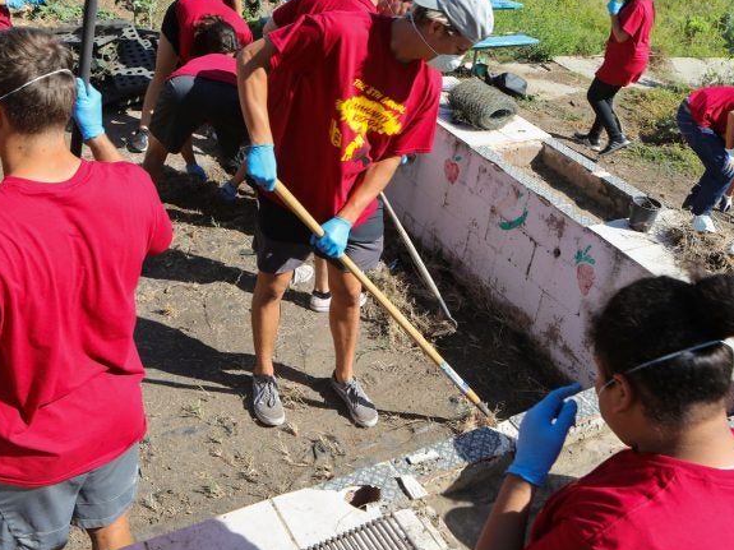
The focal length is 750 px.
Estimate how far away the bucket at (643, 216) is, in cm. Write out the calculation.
Endpoints: (650, 197), (635, 231)
Real size ~ 20.3 cm
Apparent size = sqrt((650 - 635)**2 + (231 - 197)**2) = 37 px
Distance from the camera = focal length * real size / apparent size = 750 * 20.3 / 37 = 411.5 cm
